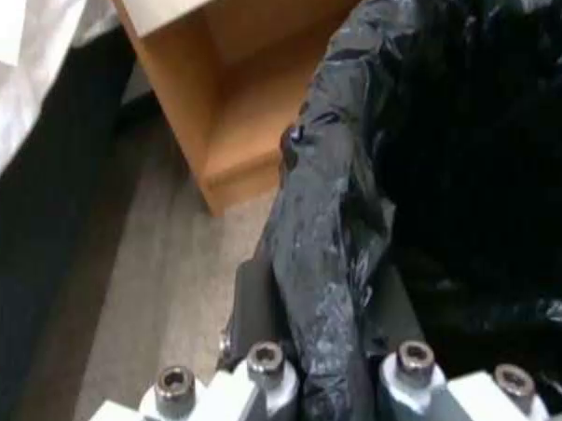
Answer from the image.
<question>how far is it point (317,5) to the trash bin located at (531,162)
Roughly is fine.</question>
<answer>823 millimeters.</answer>
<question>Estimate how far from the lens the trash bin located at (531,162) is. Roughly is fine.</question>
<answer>196 millimeters.</answer>
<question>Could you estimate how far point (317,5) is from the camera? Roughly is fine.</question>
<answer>961 millimeters.</answer>
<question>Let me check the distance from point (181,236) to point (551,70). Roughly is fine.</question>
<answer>727 millimeters.</answer>
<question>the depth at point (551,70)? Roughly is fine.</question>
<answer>176 millimeters.</answer>
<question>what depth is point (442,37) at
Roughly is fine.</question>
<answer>160 millimeters.</answer>
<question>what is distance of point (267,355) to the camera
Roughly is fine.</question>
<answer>96 millimeters.</answer>
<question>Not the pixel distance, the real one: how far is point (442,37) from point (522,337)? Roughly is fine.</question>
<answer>122 millimeters.</answer>
